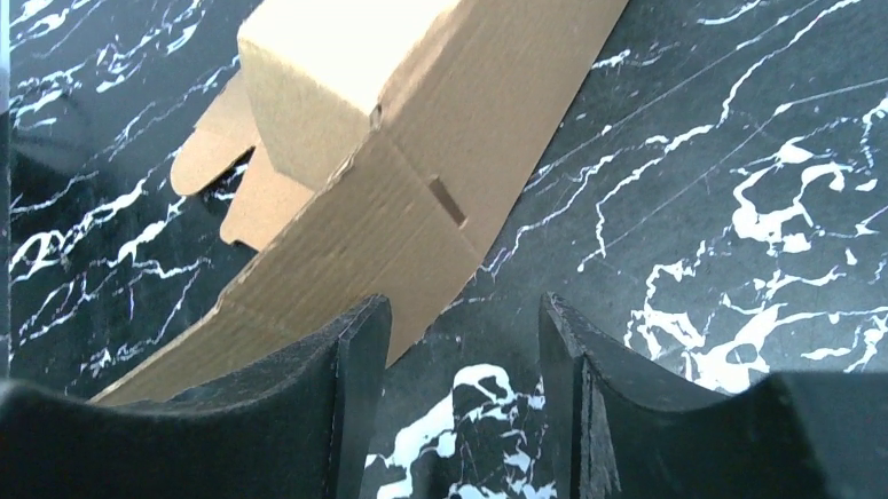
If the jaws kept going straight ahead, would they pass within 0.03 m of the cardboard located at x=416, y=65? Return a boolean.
False
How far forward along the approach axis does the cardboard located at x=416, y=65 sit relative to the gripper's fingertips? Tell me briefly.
It's 0.028 m.
